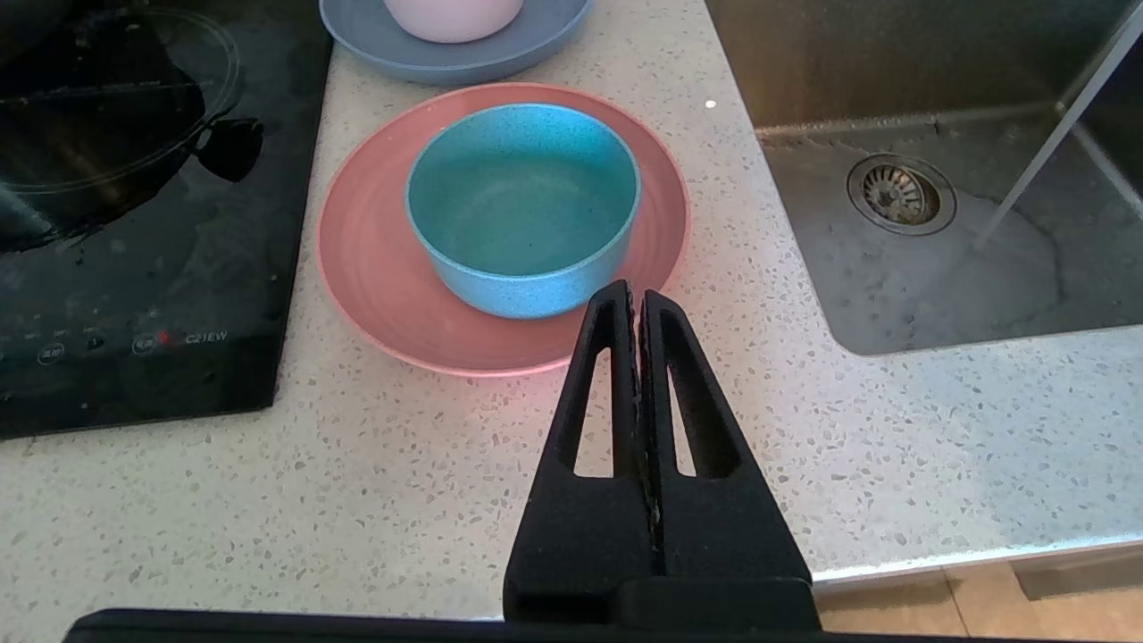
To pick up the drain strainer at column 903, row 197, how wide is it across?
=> approx. 4.4 inches
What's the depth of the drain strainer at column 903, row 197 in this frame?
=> approx. 24.1 inches
